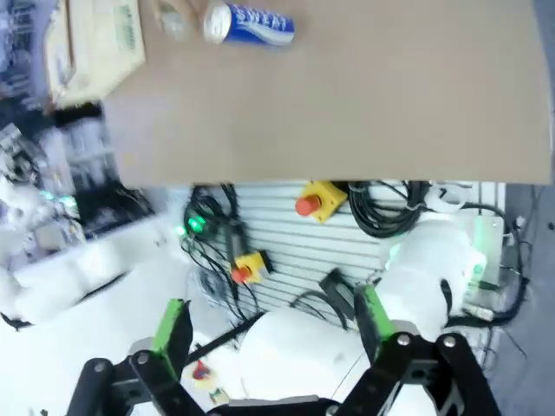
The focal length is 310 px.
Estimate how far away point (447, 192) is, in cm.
46.2
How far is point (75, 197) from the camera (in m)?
2.353
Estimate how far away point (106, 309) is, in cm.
145.8
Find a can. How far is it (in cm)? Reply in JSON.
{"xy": [228, 22], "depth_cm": 33.4}
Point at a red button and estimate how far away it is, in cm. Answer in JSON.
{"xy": [309, 204], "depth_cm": 57.5}
